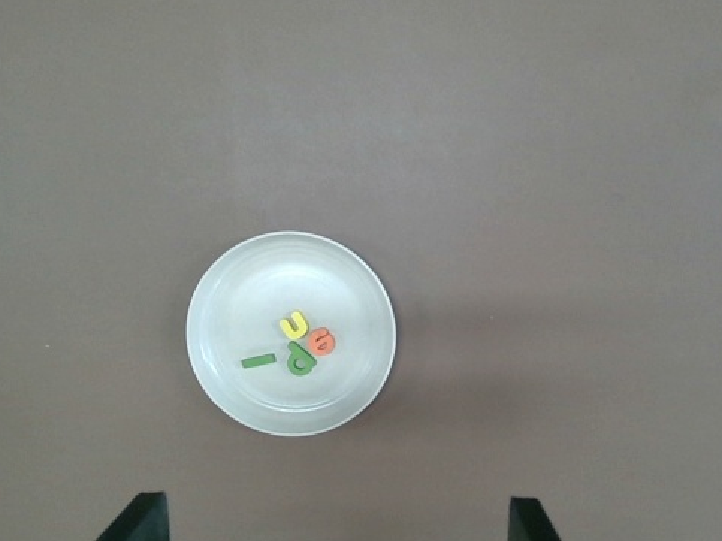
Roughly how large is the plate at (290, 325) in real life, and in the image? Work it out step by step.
True span ≈ 19.8 cm
Edges: (187, 334), (395, 334)
Apparent span = 395 − 187 = 208 px
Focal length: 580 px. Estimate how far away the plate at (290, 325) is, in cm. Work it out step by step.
Depth = focal length × true span / apparent span = 580 × 19.8 / 208 = 55.2 cm
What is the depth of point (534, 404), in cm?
58.1
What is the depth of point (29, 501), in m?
0.596
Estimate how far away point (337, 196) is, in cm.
55.4
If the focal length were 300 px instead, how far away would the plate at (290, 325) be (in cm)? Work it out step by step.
Depth = focal length × true span / apparent span = 300 × 19.8 / 208 = 28.6 cm
